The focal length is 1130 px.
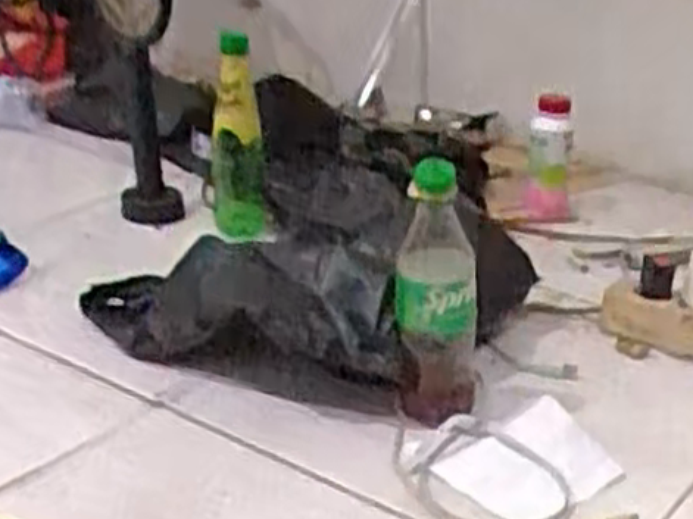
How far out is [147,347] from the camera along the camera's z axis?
3.280 feet

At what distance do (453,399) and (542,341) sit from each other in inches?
6.78

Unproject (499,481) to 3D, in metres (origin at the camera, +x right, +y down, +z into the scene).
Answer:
(0.111, 0.161, 0.807)

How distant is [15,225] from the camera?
53.16 inches

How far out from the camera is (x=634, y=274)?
3.646ft

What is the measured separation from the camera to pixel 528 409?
877 mm

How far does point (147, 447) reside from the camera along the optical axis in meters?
0.87

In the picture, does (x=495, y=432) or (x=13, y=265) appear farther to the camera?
(x=13, y=265)

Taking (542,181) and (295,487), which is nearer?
(295,487)

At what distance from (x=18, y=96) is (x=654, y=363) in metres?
0.91

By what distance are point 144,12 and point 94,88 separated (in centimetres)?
39.9

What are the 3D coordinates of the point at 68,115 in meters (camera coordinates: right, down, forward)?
(-0.375, -0.195, 1.567)

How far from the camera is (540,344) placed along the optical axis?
39.15 inches

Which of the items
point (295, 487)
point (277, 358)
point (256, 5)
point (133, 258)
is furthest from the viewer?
point (256, 5)

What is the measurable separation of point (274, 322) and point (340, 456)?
0.13 metres

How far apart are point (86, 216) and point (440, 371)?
0.59 metres

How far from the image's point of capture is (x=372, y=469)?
83.7 cm

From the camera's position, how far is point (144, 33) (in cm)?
115.4

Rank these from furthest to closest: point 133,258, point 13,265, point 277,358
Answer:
point 133,258
point 13,265
point 277,358

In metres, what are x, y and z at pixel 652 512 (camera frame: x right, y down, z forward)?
(0.216, 0.179, 0.776)

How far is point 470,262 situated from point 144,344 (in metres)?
0.34

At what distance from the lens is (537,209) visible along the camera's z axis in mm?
1308

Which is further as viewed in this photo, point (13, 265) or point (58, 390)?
point (13, 265)
